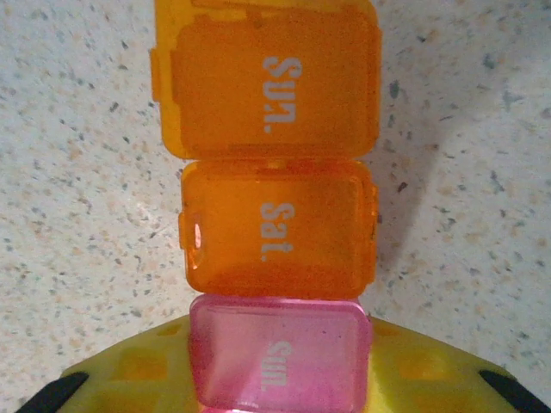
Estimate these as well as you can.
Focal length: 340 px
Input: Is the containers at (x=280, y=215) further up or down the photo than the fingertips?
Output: Up
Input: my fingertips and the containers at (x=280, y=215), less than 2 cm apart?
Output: No
